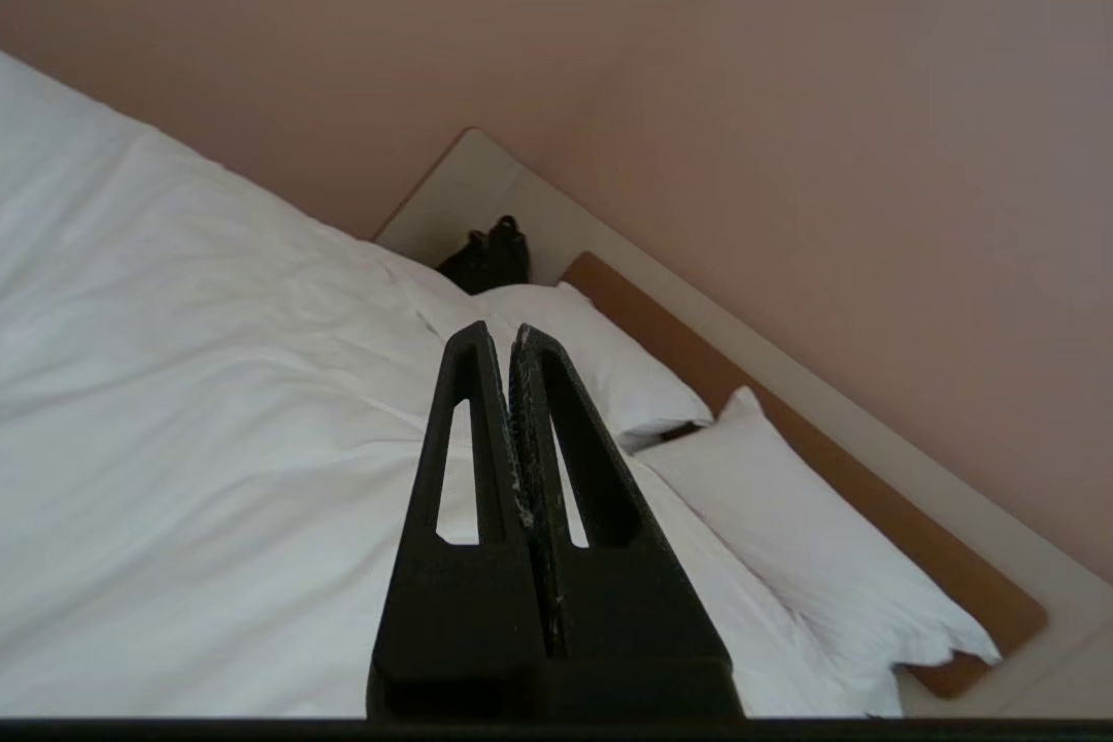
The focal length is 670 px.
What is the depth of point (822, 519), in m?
1.55
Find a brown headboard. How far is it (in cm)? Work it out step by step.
Pixel: (828, 453)
Edges: (580, 254), (1031, 638)
Apparent span = √((1031 − 580)² + (638 − 254)²) = 592 px
Real span ≈ 167.9 cm
Depth = focal length × real span ÷ apparent span = 670 × 167.9 ÷ 592 = 190.0 cm
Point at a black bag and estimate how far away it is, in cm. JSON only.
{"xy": [487, 257], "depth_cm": 252.1}
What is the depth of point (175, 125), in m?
2.11
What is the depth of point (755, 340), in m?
2.04
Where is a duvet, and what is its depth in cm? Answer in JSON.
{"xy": [107, 361], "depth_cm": 65.6}
